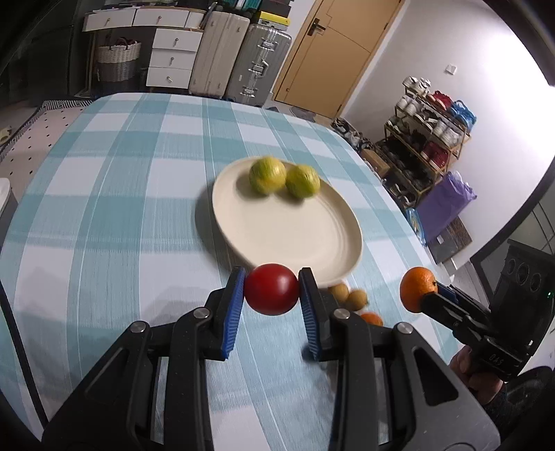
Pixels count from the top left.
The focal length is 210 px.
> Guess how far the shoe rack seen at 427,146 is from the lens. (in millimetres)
1235mm
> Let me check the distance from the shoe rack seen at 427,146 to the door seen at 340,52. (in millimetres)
1386mm
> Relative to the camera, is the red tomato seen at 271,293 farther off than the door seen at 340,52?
no
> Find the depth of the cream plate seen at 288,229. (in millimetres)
259mm
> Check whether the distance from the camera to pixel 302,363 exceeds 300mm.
no
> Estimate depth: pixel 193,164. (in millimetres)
279mm
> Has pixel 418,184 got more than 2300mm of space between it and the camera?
no
